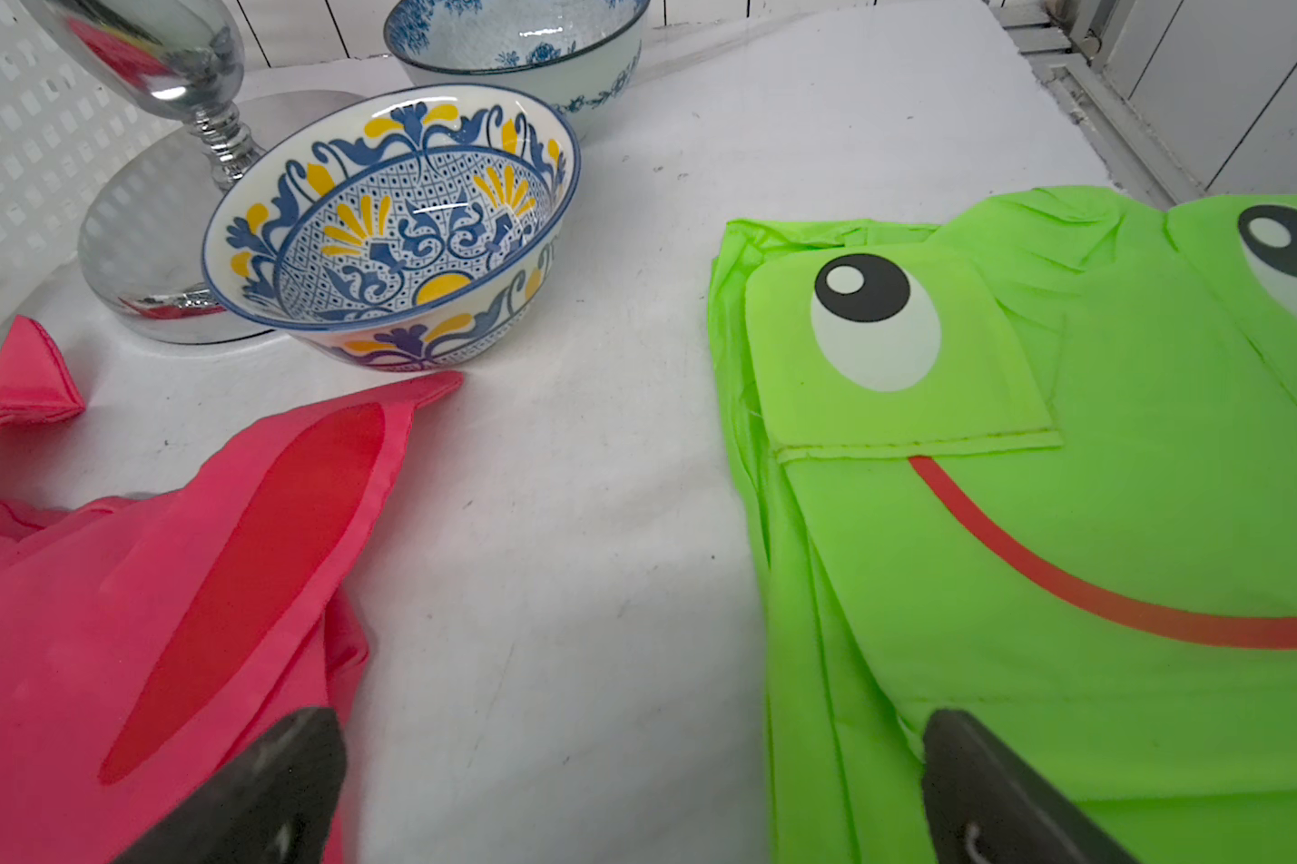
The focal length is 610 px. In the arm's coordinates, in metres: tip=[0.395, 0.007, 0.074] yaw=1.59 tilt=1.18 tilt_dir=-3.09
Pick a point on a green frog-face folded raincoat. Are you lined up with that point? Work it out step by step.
Green frog-face folded raincoat: at (1148, 510)
Going straight down, the gripper lands at: (659, 815)
Error right in the picture ≈ 0.122 m
Error up in the picture ≈ 0.056 m
Picture right, in the arm's axes = (cos(yaw), sin(yaw)) = (cos(1.59), sin(1.59)) = (-0.019, 1.000)
Picture up, in the arm's axes = (-sin(yaw), cos(yaw)) = (-1.000, -0.019)
Move = error right × picture right + error up × picture up = 0.122 × (-0.019, 1.000) + 0.056 × (-1.000, -0.019) = (-0.058, 0.121) m
Goal = tip + move = (0.395, 0.007) + (-0.058, 0.121) = (0.337, 0.128) m
Distance to move = √((-0.058)² + 0.121²) = 0.134 m
Lined up (within 0.02 m)? 0.134 ≥ 0.02, so no
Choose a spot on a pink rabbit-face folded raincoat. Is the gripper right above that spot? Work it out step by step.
Pink rabbit-face folded raincoat: at (14, 653)
Going straight down, the gripper lands at: (659, 815)
Error right in the picture ≈ -0.161 m
Error up in the picture ≈ 0.029 m
Picture right, in the arm's axes = (cos(yaw), sin(yaw)) = (cos(1.59), sin(1.59)) = (-0.019, 1.000)
Picture up, in the arm's axes = (-sin(yaw), cos(yaw)) = (-1.000, -0.019)
Move = error right × picture right + error up × picture up = -0.161 × (-0.019, 1.000) + 0.029 × (-1.000, -0.019) = (-0.026, -0.162) m
Goal = tip + move = (0.395, 0.007) + (-0.026, -0.162) = (0.369, -0.155) m
Distance to move = √((-0.026)² + (-0.162)²) = 0.164 m
Lined up (within 0.02 m)? 0.164 ≥ 0.02, so no
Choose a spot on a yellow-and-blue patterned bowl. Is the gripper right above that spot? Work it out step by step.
Yellow-and-blue patterned bowl: at (392, 226)
Going straight down, the gripper lands at: (659, 815)
Error right in the picture ≈ -0.103 m
Error up in the picture ≈ 0.184 m
Picture right, in the arm's axes = (cos(yaw), sin(yaw)) = (cos(1.59), sin(1.59)) = (-0.019, 1.000)
Picture up, in the arm's axes = (-sin(yaw), cos(yaw)) = (-1.000, -0.019)
Move = error right × picture right + error up × picture up = -0.103 × (-0.019, 1.000) + 0.184 × (-1.000, -0.019) = (-0.182, -0.106) m
Goal = tip + move = (0.395, 0.007) + (-0.182, -0.106) = (0.213, -0.099) m
Distance to move = √((-0.182)² + (-0.106)²) = 0.211 m
Lined up (within 0.02 m)? 0.211 ≥ 0.02, so no
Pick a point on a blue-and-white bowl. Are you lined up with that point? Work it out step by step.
Blue-and-white bowl: at (525, 20)
Going straight down, the gripper lands at: (659, 815)
Error right in the picture ≈ -0.060 m
Error up in the picture ≈ 0.308 m
Picture right, in the arm's axes = (cos(yaw), sin(yaw)) = (cos(1.59), sin(1.59)) = (-0.019, 1.000)
Picture up, in the arm's axes = (-sin(yaw), cos(yaw)) = (-1.000, -0.019)
Move = error right × picture right + error up × picture up = -0.060 × (-0.019, 1.000) + 0.308 × (-1.000, -0.019) = (-0.307, -0.066) m
Goal = tip + move = (0.395, 0.007) + (-0.307, -0.066) = (0.088, -0.059) m
Distance to move = √((-0.307)² + (-0.066)²) = 0.314 m
Lined up (within 0.02 m)? 0.314 ≥ 0.02, so no
